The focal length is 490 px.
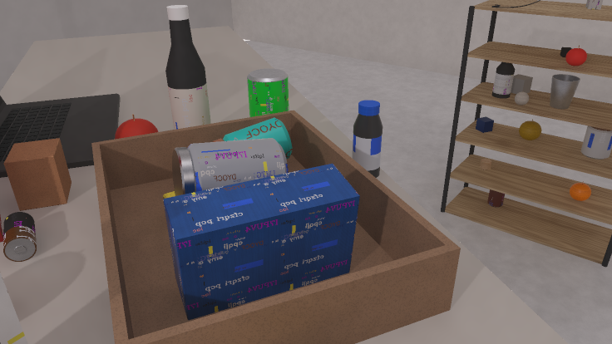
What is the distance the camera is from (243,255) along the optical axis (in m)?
0.448

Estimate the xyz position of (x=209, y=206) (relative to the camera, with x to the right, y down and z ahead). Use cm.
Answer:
(-8.9, 3.2, 44.4)

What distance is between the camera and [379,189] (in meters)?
0.545

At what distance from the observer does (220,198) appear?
45.5 cm

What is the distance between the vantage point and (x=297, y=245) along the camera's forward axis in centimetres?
47.0

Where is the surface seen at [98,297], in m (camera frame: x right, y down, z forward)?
(-0.214, 0.130, 0.499)

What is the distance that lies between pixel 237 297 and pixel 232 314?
10.5cm

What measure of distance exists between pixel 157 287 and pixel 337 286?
212mm

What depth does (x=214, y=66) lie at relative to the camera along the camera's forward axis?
4.237 ft

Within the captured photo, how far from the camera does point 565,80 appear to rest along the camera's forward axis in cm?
170.9

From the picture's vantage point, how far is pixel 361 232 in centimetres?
59.5

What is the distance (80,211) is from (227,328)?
1.230 feet

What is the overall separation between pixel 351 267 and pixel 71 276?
1.006ft

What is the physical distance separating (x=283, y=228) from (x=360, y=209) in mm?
173

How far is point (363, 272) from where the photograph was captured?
41.5cm

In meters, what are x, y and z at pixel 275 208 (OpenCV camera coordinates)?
(-0.028, 0.034, 0.446)

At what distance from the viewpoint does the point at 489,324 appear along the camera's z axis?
0.462 metres
